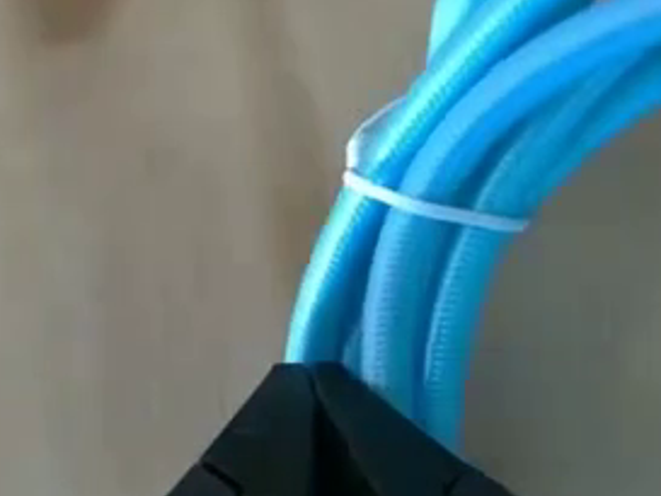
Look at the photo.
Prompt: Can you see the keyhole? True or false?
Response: false

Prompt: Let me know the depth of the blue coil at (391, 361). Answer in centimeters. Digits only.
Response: 10.2

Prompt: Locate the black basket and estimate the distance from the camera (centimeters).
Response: no black basket in view

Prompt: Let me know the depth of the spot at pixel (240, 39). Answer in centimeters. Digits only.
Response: 11.9

